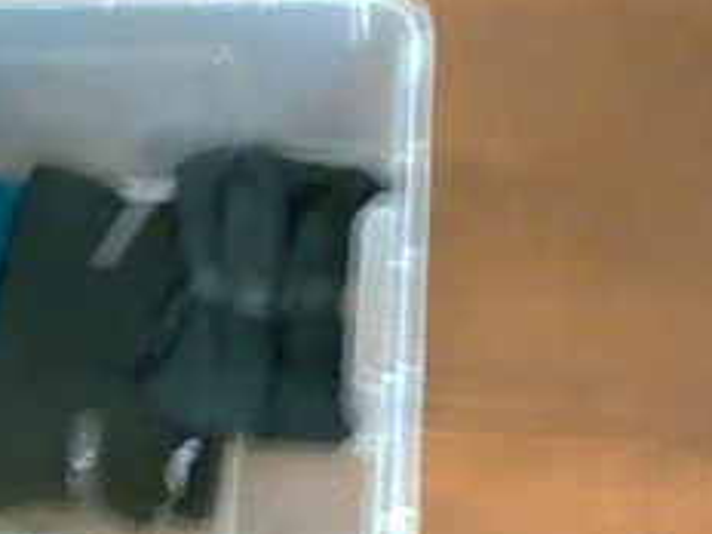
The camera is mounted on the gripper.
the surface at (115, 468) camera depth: 46.9 cm
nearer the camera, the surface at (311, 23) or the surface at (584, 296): the surface at (311, 23)
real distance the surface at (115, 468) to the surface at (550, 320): 24.5 cm
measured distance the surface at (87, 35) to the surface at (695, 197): 34.4 cm
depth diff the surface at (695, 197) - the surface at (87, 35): 8.5 cm
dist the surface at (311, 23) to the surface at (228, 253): 12.2 cm
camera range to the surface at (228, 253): 50.7 cm
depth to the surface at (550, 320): 55.6 cm
